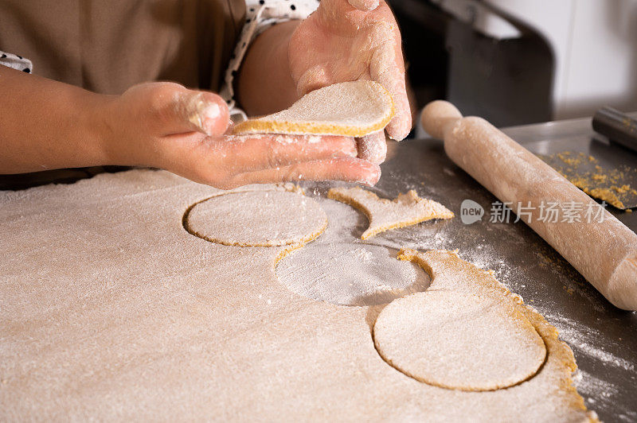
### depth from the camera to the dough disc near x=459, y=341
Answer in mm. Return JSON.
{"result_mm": 492}

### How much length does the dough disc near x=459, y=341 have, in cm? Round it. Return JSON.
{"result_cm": 10}

